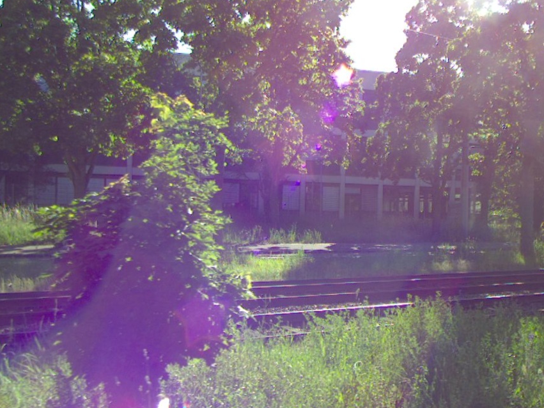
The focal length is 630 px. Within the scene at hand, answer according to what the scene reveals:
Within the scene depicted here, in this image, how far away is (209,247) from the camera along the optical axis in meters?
3.87

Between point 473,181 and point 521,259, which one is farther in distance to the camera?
point 473,181

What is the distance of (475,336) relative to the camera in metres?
5.65

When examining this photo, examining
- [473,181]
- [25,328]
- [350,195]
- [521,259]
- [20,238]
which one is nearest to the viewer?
[25,328]

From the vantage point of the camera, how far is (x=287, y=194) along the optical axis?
53.3 metres

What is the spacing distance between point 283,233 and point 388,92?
12.1 meters

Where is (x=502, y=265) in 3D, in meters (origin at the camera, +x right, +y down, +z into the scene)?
(6.85, 1.75, 18.60)

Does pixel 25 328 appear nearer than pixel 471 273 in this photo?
Yes

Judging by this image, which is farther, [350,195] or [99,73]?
[350,195]

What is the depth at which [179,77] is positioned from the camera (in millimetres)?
14838

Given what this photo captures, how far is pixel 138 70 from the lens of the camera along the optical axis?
1484cm

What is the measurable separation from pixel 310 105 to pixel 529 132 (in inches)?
374

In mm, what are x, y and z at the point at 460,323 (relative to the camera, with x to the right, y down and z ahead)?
(2083, 1263, 6904)

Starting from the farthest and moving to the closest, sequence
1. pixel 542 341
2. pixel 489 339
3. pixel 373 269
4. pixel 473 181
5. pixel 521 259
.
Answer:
1. pixel 473 181
2. pixel 521 259
3. pixel 373 269
4. pixel 489 339
5. pixel 542 341

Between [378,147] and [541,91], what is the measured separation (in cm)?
1731

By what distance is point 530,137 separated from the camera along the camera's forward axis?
2134cm

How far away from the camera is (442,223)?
39767 mm

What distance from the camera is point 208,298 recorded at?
12.0ft

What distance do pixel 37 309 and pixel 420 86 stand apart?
29358mm

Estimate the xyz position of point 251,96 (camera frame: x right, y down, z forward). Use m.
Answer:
(-0.45, -2.29, 14.12)

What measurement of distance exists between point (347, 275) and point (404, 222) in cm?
2672

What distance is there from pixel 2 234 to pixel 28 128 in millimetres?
4023

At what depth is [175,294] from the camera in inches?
140
